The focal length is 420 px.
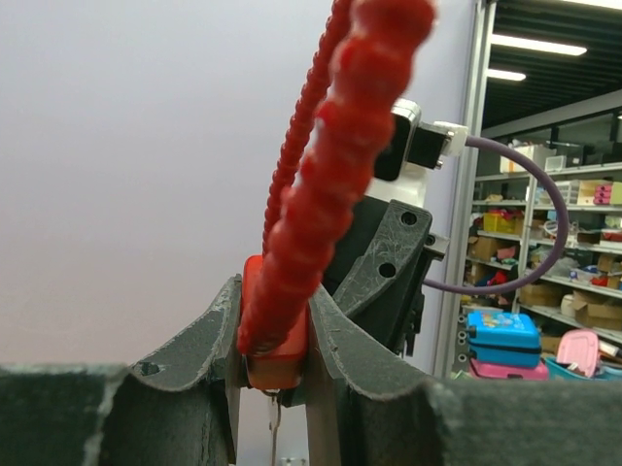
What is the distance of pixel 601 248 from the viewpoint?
405.4 centimetres

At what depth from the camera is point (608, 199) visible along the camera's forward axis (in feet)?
13.372

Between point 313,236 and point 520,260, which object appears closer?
point 313,236

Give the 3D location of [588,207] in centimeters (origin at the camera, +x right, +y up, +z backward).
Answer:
(260.9, 24.2, -413.6)

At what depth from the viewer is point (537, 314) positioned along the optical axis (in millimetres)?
4610

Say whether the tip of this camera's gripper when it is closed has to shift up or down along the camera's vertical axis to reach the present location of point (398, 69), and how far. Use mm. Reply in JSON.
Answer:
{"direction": "up", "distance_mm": 40}

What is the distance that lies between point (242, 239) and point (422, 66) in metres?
0.457

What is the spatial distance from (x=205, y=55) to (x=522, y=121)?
5.511m

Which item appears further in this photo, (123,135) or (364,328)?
(123,135)

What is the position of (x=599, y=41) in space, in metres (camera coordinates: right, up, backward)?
(2.396, 1.603, -3.673)

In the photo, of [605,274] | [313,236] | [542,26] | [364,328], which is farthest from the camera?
[605,274]

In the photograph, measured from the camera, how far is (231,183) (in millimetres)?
751

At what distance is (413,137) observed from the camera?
0.235 m

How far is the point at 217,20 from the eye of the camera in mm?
724

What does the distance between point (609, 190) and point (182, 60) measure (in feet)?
14.825

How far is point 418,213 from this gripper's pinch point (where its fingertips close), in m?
0.097

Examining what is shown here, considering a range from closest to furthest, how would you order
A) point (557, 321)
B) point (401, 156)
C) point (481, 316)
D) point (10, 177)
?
point (401, 156)
point (10, 177)
point (481, 316)
point (557, 321)

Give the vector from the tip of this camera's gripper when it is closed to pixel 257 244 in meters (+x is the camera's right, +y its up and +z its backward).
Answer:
(-0.088, -0.002, -0.620)

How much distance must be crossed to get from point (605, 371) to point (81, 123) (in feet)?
12.820

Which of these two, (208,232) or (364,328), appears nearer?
(364,328)

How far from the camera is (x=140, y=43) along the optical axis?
0.704 m

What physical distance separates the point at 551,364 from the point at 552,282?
1266 mm

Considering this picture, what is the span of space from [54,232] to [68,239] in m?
0.026

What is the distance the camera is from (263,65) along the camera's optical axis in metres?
0.744

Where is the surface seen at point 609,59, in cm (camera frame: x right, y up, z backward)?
(266.2, 155.2, -394.0)

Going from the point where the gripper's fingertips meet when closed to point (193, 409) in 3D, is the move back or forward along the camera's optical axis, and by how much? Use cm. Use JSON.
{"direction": "back", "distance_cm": 9.3}

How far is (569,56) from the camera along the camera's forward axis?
13.093ft
